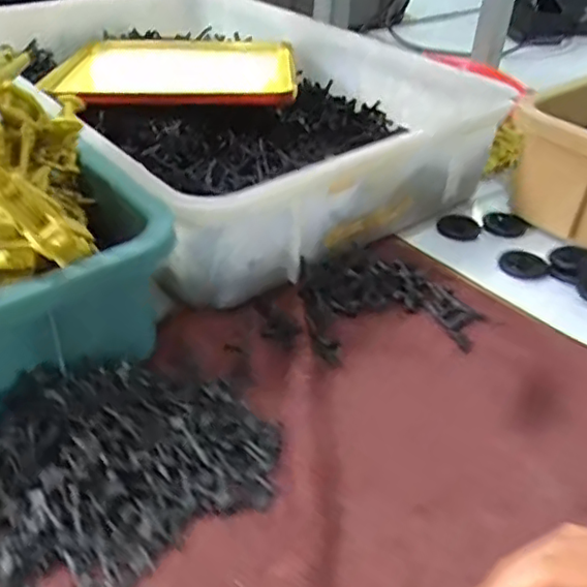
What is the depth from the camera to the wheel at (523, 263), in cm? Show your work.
Edges: (498, 258), (549, 274)
True size across the view ≈ 4.4 cm
Size in pixels = sqrt((549 - 498)^2 + (274 - 258)^2) = 53 px
Focal length ≈ 650 px
Distance from the camera = focal length * true size / size in pixels = 650 * 4.4 / 53 = 54.0 cm
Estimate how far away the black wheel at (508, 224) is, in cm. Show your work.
Edges: (482, 221), (528, 227)
True size across the view ≈ 4.2 cm
Size in pixels = sqrt((528 - 482)^2 + (227 - 221)^2) = 46 px
Distance from the camera = focal length * true size / size in pixels = 650 * 4.2 / 46 = 59.3 cm
